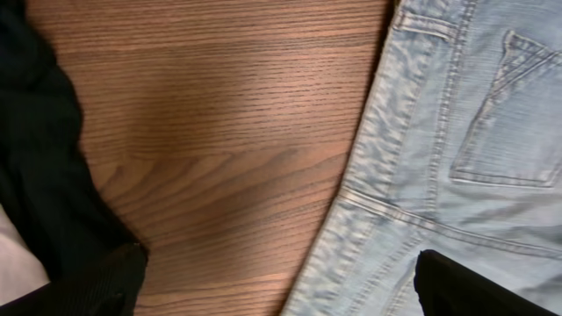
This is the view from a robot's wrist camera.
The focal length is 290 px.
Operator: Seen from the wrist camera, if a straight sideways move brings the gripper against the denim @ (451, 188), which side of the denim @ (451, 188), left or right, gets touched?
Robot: left
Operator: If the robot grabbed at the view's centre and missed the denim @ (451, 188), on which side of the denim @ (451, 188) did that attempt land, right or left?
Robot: left
